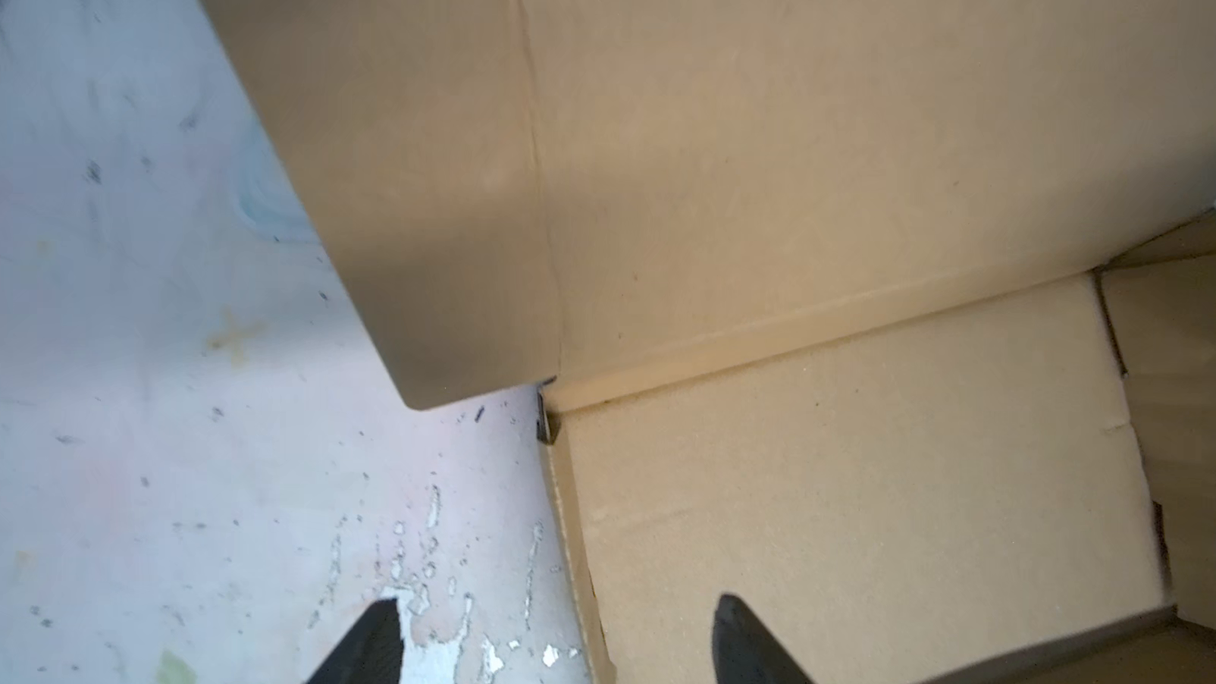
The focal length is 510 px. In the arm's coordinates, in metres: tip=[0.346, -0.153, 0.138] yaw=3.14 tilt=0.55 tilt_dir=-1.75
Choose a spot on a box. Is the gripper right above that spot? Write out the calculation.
Box: at (730, 120)
Going straight down, the gripper lands at: (523, 461)
Offset right in the image: about 0.030 m
Offset up in the image: about 0.081 m
Image right, in the arm's axes = (cos(yaw), sin(yaw)) = (cos(3.14), sin(3.14)) = (-1.000, 0.002)
Image up, in the arm's axes = (-sin(yaw), cos(yaw)) = (-0.002, -1.000)
Move = offset right * image right + offset up * image up = 0.030 * (-1.000, 0.002) + 0.081 * (-0.002, -1.000) = (-0.030, -0.081) m
New position = tip + move = (0.346, -0.153) + (-0.030, -0.081) = (0.316, -0.234) m
Length of the move = sqrt((-0.030)^2 + (-0.081)^2) = 0.086 m
Lined up (within 0.02 m)? 0.086 >= 0.02, so no
